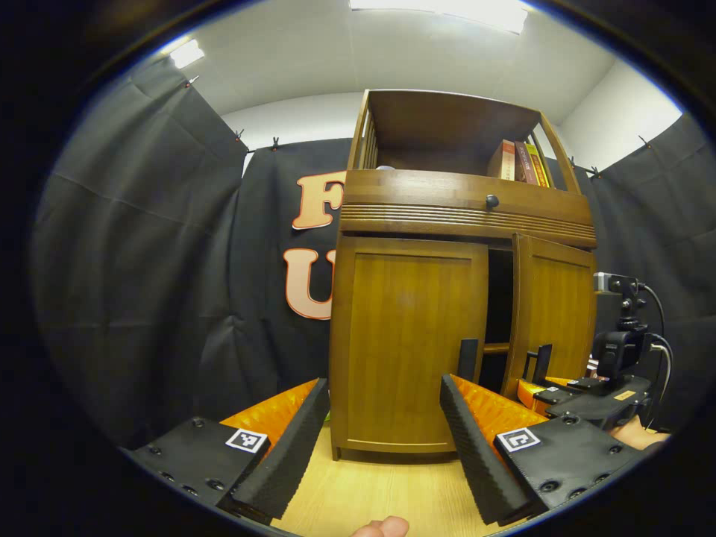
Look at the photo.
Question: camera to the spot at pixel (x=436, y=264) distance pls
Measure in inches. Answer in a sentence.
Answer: I'd say 15.7 inches.

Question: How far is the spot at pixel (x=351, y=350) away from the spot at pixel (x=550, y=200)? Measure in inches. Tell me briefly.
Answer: Somewhere around 21.0 inches.

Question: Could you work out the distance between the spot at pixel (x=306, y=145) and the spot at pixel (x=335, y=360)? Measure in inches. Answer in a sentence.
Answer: My estimate is 46.6 inches.

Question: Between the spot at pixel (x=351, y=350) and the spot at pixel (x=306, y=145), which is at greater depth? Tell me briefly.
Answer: Farther: the spot at pixel (x=306, y=145)

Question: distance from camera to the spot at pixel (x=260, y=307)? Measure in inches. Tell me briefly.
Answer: Somewhere near 39.4 inches.

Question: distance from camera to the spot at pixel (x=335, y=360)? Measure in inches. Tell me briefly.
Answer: Maybe 15.7 inches.

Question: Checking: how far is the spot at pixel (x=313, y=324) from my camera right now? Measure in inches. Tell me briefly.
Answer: Looks like 36.9 inches.

